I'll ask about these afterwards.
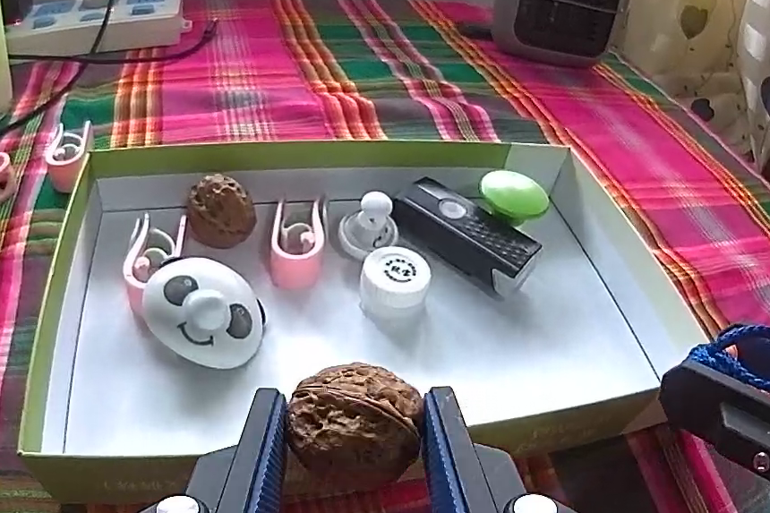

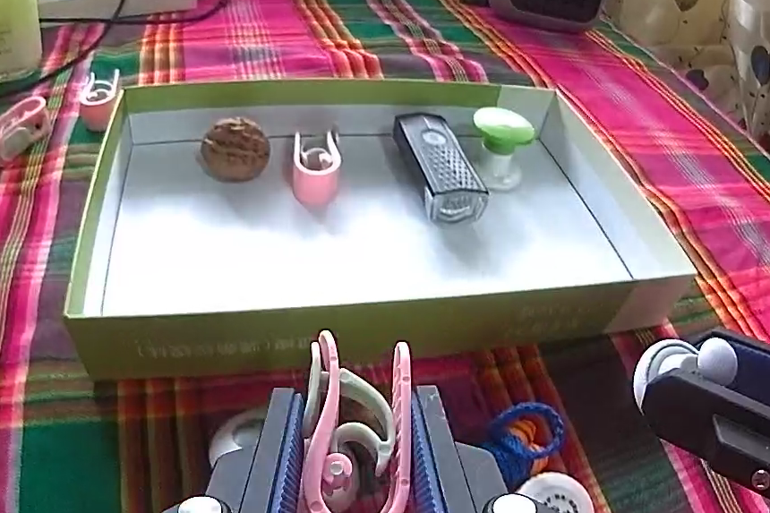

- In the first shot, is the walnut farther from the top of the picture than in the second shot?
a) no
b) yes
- b) yes
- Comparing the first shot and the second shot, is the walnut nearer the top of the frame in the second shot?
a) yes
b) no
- a) yes
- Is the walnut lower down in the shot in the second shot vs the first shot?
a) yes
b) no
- b) no
